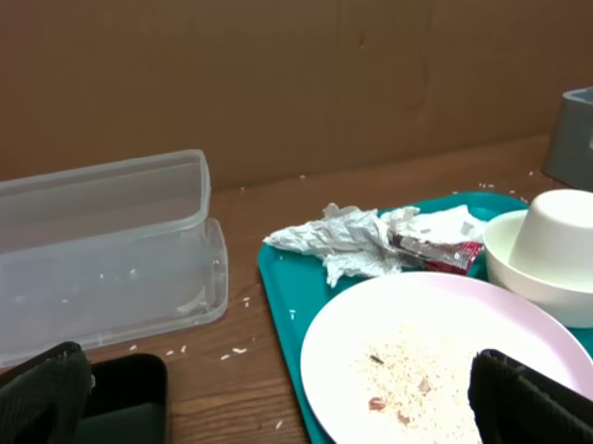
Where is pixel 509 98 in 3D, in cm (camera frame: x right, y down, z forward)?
(33.6, -19.6, 64.3)

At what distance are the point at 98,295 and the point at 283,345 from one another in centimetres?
16.2

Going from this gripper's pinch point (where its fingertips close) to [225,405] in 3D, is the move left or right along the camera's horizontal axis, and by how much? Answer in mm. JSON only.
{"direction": "left", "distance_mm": 46}

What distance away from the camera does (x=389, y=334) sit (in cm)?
31.0

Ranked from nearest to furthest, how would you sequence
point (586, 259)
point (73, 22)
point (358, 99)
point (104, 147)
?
point (586, 259) < point (73, 22) < point (104, 147) < point (358, 99)

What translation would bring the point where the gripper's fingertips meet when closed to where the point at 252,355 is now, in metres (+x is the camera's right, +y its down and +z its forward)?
(-0.031, 0.073, 0.225)

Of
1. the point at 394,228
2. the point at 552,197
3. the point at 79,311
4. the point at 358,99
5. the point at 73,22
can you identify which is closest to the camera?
the point at 552,197

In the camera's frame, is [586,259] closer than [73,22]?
Yes

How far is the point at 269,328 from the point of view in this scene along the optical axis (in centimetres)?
34.5

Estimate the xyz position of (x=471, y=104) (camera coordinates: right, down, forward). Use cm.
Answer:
(27.2, -18.4, 63.4)

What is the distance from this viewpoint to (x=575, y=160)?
1.659 feet

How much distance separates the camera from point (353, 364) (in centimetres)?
28.8

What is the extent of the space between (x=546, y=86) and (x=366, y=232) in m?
0.47

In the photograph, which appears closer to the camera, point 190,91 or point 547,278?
point 547,278

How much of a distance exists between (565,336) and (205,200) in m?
0.28

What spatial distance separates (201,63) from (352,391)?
17.34 inches

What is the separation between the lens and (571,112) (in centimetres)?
50.0

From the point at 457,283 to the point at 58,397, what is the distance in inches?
12.32

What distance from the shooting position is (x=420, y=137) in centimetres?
64.1

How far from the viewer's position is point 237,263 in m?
0.44

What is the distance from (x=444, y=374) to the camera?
27.6cm

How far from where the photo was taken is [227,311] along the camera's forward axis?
1.210ft

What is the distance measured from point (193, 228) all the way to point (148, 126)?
0.30 m

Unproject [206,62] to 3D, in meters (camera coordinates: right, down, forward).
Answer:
(-0.118, -0.210, 0.523)

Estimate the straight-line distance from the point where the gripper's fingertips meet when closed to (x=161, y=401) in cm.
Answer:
22.7

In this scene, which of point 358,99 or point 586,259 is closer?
point 586,259

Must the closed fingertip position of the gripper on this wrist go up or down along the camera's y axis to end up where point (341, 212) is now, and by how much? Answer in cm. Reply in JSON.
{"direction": "up", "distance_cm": 4.4}
